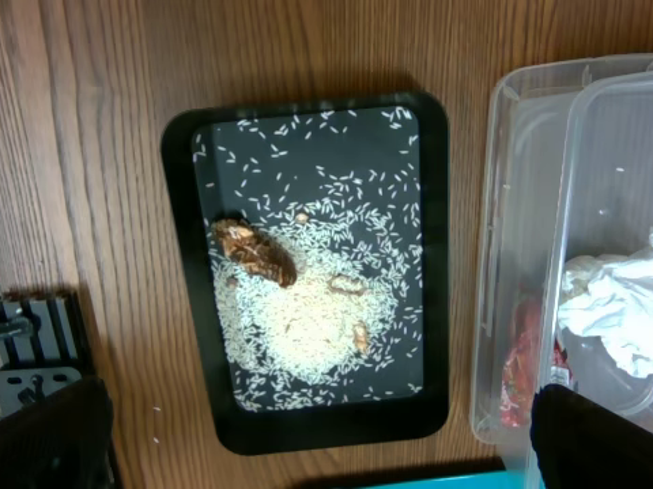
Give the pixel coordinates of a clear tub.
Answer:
(527, 245)

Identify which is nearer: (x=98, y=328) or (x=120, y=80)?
(x=120, y=80)

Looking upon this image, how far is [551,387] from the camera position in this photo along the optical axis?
3.59 inches

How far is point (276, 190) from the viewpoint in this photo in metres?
0.328

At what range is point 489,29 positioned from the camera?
1.003ft

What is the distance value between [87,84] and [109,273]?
14.0 centimetres

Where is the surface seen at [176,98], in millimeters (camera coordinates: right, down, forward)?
(-105, -102, 309)

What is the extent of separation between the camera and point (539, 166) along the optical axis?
307mm

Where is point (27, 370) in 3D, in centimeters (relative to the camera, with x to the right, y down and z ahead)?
(-23.2, 9.8, 33.8)

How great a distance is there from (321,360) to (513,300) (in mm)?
162

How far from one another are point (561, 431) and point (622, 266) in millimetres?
286

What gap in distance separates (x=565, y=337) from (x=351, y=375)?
0.600 feet

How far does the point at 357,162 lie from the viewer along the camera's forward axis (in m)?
0.324

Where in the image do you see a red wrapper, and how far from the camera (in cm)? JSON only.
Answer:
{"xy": [527, 367], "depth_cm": 33.0}

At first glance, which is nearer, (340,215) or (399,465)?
(340,215)

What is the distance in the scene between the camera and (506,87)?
0.317 m

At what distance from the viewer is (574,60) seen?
0.313 metres

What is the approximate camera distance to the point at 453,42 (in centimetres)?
30.7

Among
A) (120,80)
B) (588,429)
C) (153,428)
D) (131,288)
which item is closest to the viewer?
(588,429)
